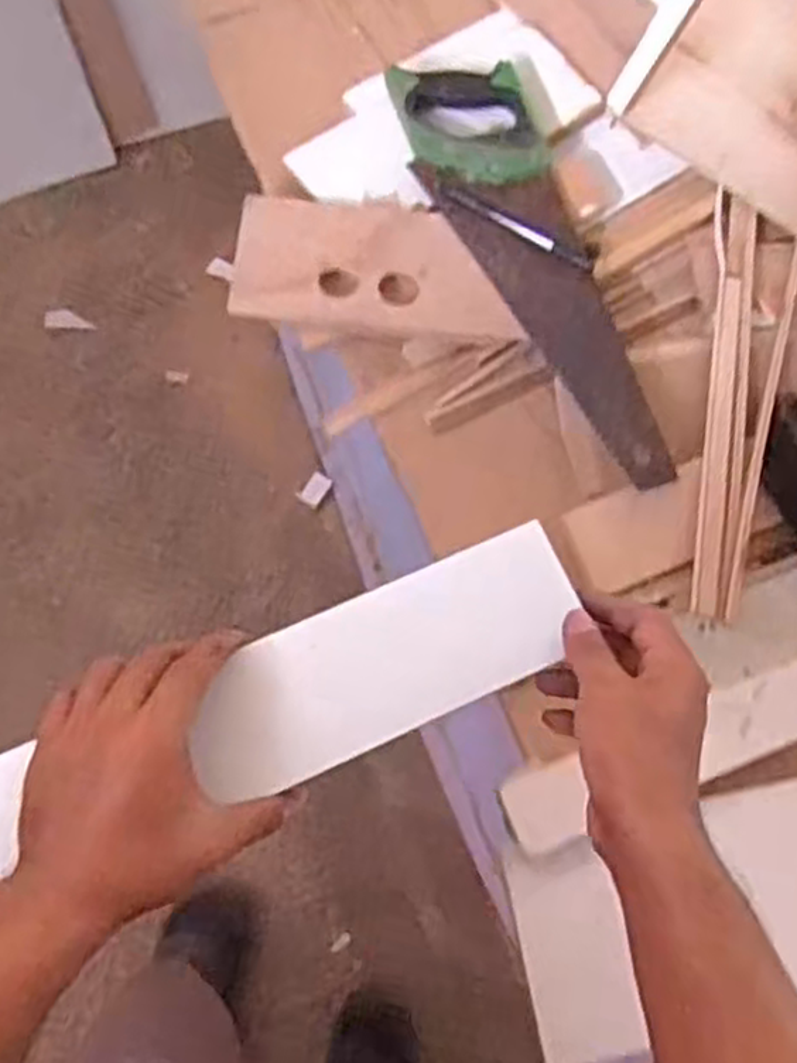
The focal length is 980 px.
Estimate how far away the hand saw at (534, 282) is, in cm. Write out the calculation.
Edges: (463, 70), (641, 490)
True span ≈ 38.3 cm
Span in pixels = √((641 - 463)² + (490 - 70)²) = 456 px
Depth = focal length · true span / span in pixels = 980 · 38.3 / 456 = 82.3 cm
